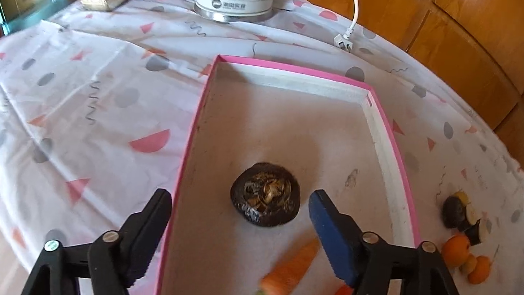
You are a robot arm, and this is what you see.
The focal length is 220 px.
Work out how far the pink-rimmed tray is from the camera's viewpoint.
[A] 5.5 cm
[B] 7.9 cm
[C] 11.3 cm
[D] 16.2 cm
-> D
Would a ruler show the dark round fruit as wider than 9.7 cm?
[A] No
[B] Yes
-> A
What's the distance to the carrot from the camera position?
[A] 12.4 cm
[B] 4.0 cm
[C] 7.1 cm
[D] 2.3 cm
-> A
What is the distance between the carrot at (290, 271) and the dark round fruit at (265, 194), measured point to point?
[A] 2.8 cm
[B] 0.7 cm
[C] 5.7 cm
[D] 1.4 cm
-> C
